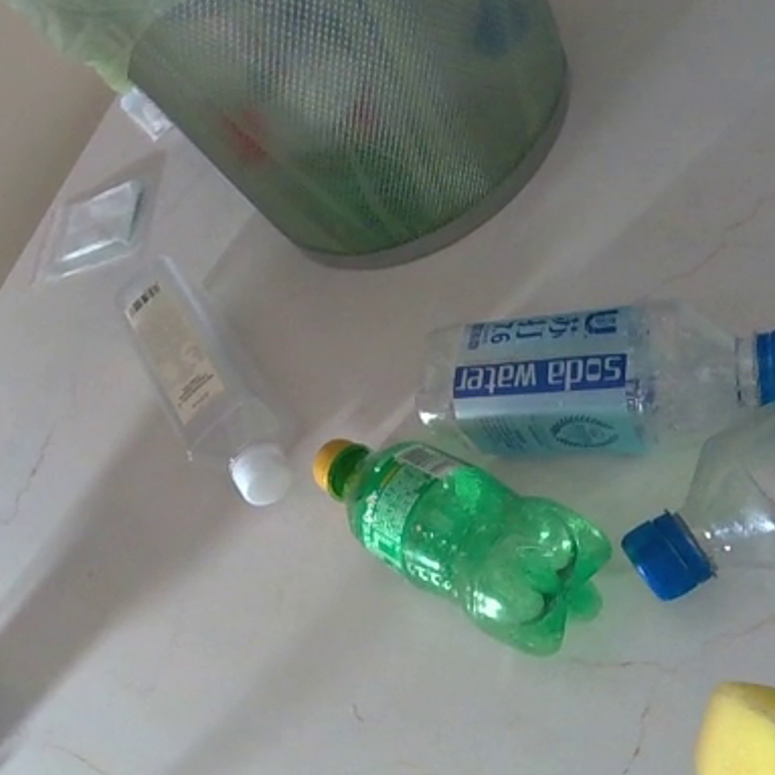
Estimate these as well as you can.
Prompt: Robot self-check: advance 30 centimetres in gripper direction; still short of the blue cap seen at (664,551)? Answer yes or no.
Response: no

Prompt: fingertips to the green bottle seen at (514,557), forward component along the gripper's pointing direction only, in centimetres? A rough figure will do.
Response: 19 centimetres

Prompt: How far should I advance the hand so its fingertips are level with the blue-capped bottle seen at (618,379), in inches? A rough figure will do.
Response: 9 inches

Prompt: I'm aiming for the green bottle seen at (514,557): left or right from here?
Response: right

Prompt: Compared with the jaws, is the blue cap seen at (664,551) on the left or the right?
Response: right

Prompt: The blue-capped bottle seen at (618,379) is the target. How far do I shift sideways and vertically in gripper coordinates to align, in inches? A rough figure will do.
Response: right 5 inches, down 2 inches

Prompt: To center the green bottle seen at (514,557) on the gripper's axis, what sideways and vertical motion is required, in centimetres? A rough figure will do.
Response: right 8 centimetres, down 11 centimetres

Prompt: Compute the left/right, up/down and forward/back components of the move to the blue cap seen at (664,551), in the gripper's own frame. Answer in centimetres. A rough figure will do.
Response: right 14 centimetres, down 10 centimetres, forward 18 centimetres

